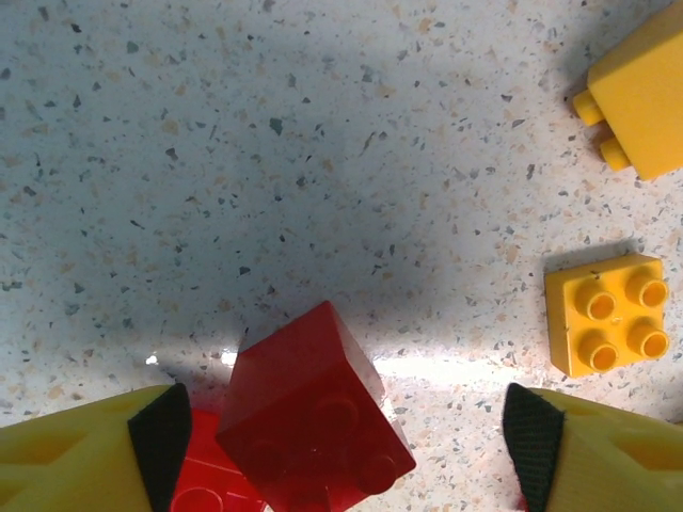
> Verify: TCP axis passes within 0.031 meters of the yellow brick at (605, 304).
No.
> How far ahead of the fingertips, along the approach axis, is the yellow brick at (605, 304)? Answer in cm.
About 3.3 centimeters.
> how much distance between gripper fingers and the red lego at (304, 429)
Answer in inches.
About 0.5 inches.
